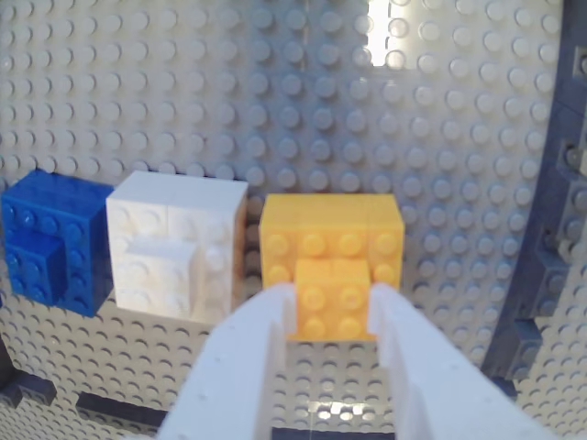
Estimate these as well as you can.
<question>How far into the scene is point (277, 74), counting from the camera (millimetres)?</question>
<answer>Maybe 118 millimetres.</answer>
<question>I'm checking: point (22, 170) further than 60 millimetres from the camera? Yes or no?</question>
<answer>yes</answer>
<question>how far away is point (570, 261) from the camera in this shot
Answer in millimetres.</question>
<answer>The camera is 136 millimetres from point (570, 261).</answer>
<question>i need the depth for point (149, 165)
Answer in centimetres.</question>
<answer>Somewhere near 12.9 centimetres.</answer>
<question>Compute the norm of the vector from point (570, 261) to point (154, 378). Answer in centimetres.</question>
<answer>About 14.8 centimetres apart.</answer>
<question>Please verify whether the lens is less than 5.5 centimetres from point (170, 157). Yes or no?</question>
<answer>no</answer>
